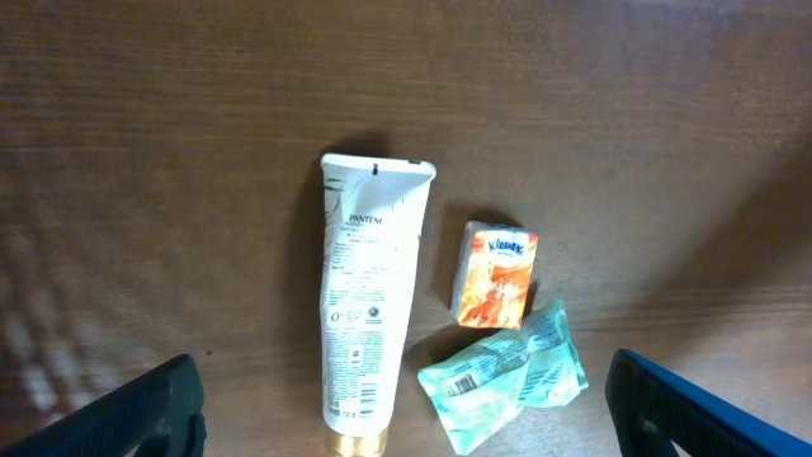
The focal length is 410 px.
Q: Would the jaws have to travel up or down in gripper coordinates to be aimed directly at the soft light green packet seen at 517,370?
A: Move the gripper down.
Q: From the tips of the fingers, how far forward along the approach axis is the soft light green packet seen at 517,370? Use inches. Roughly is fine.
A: 6 inches forward.
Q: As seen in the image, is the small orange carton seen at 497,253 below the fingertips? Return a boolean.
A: False.
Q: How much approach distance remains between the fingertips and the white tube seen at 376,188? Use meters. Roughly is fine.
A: About 0.18 meters along the axis.
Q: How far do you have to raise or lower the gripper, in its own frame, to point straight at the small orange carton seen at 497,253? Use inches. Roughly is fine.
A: It's 3 inches down.
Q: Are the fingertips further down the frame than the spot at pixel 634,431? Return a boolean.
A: False.
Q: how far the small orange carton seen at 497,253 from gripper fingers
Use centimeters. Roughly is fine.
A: Roughly 21 centimeters.
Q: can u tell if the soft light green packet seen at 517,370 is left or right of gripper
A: Going by the photo, right.
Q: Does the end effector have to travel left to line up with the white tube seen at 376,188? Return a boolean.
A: True
